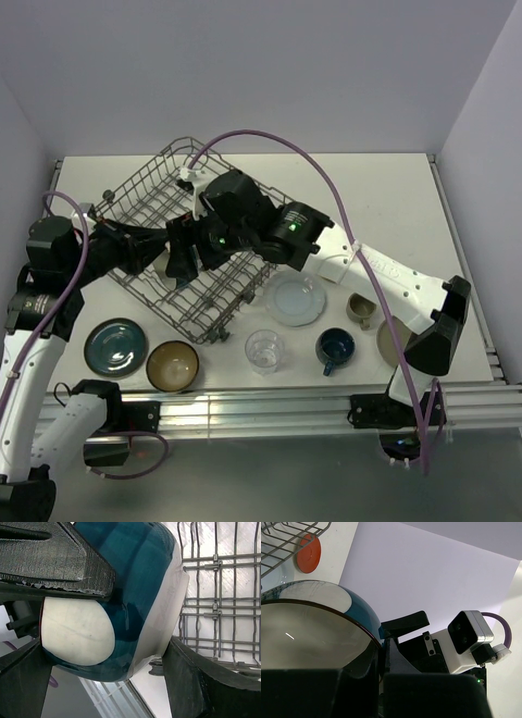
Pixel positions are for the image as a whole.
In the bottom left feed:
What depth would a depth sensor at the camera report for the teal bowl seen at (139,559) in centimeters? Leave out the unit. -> 10.2
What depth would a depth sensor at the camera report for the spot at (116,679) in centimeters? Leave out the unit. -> 12.1
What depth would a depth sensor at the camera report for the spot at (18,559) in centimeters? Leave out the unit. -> 9.2
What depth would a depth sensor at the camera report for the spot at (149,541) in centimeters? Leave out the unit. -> 10.6
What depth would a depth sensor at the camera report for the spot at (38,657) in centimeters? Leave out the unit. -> 11.5
